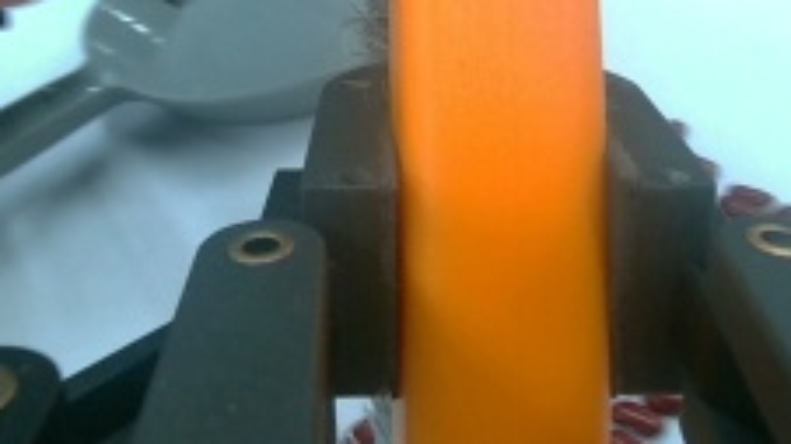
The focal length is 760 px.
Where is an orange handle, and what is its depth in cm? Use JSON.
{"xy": [495, 152], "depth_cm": 7.4}
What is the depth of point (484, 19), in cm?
7.5
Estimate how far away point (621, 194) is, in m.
0.076
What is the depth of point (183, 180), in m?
0.320
